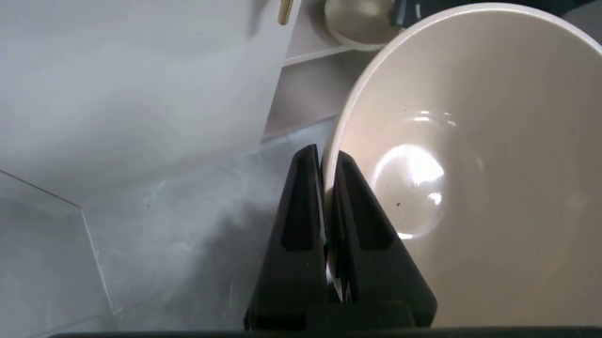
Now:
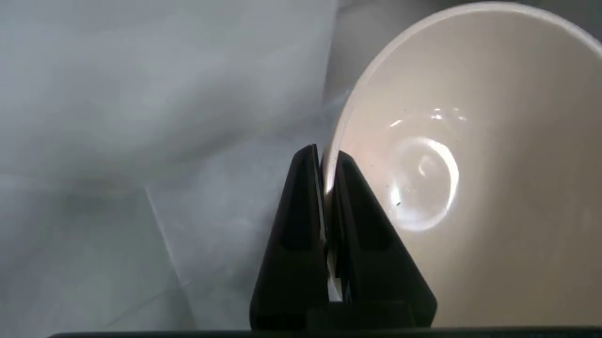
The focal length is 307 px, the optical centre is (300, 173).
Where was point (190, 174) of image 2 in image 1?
[133, 200]
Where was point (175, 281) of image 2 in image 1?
[106, 308]
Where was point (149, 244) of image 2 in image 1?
[84, 267]
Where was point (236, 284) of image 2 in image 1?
[172, 309]
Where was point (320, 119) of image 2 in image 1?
[257, 157]
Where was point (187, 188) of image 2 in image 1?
[128, 213]
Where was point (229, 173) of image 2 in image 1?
[171, 200]
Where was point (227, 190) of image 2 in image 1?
[168, 216]
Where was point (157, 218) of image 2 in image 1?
[93, 243]
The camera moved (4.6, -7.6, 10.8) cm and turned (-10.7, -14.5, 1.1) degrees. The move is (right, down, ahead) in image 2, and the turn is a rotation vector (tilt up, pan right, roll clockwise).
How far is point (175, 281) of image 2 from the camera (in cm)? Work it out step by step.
Same point in image 1: (106, 308)
Lens distortion: small
With the camera's turn undone = (106, 308) rotated by (10.7, 14.5, -1.1) degrees = (211, 236)
Disparity in y = 236 - 281 = -45 px
Pixels from centre = 236 - 173 = 63 px
Depth = (focal length * move down - pixels from centre * move ahead) / disparity = (307 * (-7.6) - 63 * 10.8) / (-45) = (-2333.2 - 680.4) / (-45) = -3013.6 / (-45) = 67.0 cm
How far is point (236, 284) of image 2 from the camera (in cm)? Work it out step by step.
Same point in image 1: (172, 309)
Lens distortion: small
With the camera's turn undone = (172, 309) rotated by (10.7, 14.5, -1.1) degrees = (263, 240)
Disparity in y = 240 - 284 = -44 px
Pixels from centre = 240 - 173 = 67 px
Depth = (focal length * move down - pixels from centre * move ahead) / disparity = (307 * (-7.6) - 67 * 10.8) / (-44) = (-2333.2 - 723.6) / (-44) = -3056.8 / (-44) = 69.5 cm
